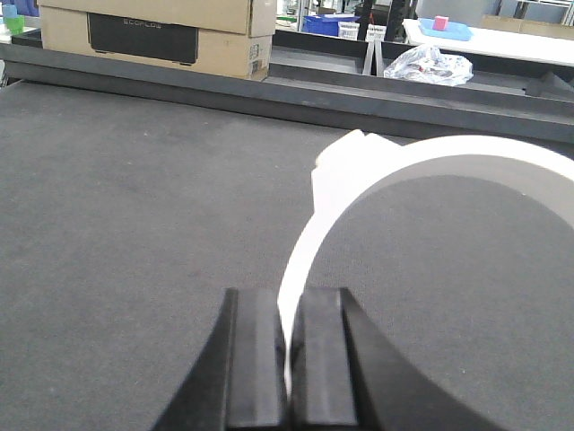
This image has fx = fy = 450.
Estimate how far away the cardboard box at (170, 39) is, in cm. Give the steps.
Actual size ~ 51.5 cm
Endpoints: (43, 39), (271, 39)
Size in pixels = 271 - 43 = 228 px
Depth = focal length * actual size / size in pixels = 450 * 51.5 / 228 = 101.6 cm
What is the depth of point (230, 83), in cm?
96.3
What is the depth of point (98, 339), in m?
0.45
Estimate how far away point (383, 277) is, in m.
0.56
